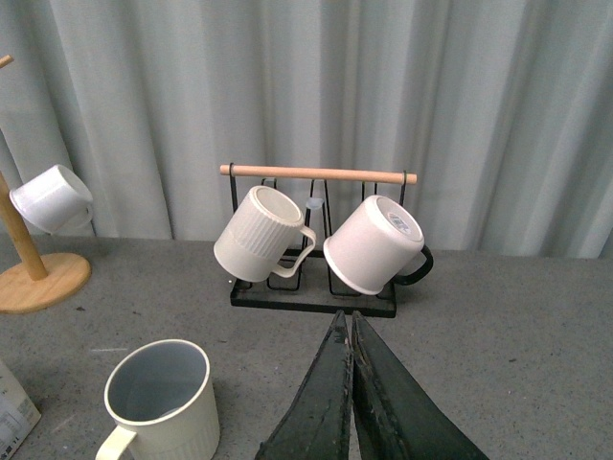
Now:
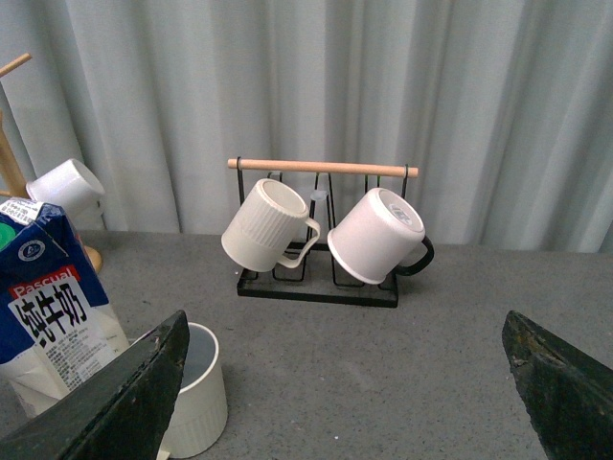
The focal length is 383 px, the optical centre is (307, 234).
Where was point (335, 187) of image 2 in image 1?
[331, 192]
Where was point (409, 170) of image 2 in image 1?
[407, 176]
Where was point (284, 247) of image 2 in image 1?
[279, 256]
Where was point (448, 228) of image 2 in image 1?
[447, 233]
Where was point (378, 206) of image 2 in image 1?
[376, 215]
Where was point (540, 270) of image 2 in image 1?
[541, 277]
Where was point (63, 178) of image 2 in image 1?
[49, 185]
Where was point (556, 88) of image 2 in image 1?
[557, 91]
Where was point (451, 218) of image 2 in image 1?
[450, 224]
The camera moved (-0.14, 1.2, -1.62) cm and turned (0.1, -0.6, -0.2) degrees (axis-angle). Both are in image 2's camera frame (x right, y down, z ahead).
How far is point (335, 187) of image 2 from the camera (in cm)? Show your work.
Match in image 1: (331, 192)
Lens distortion: small
Without the rotation = (331, 192) rotated by (-0.1, 0.6, 0.2) degrees = (335, 193)
Shift in y = 193 - 187 = 6 px, too small to triangulate
Depth ≈ 55.1 cm
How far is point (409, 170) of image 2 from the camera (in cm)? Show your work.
Match in image 1: (407, 176)
Lens distortion: small
Without the rotation = (407, 176) rotated by (-0.1, 0.6, 0.2) degrees = (411, 177)
Shift in y = 177 - 170 = 7 px, too small to triangulate
Depth ≈ 47.9 cm
